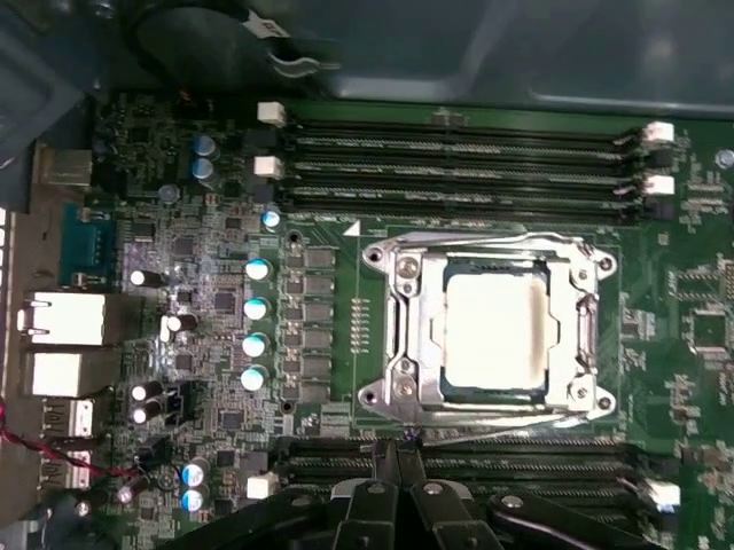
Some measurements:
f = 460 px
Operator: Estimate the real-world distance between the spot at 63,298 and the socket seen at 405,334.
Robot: 119 mm
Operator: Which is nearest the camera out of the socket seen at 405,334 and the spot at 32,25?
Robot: The spot at 32,25
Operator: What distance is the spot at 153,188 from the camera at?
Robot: 181 mm
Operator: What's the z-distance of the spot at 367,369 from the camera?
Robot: 180 mm
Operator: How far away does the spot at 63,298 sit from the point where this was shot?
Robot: 148 mm
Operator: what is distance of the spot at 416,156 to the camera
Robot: 182 mm
